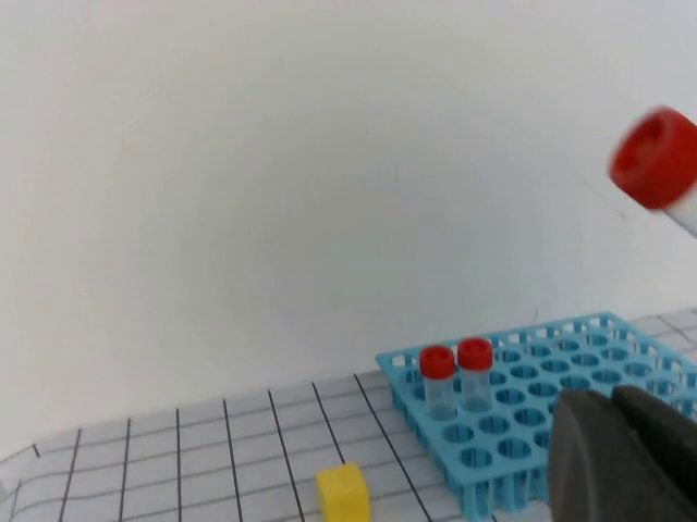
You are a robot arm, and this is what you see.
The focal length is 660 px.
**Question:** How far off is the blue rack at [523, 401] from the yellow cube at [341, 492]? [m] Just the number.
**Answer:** 0.185

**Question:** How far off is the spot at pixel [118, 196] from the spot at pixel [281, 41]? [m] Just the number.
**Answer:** 0.214

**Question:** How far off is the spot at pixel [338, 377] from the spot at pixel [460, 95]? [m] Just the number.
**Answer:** 0.343

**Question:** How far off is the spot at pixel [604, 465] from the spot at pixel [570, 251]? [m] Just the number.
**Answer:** 0.735

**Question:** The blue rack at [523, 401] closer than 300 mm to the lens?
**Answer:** no

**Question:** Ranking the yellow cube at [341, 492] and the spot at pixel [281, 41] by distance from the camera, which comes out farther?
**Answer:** spot at pixel [281, 41]

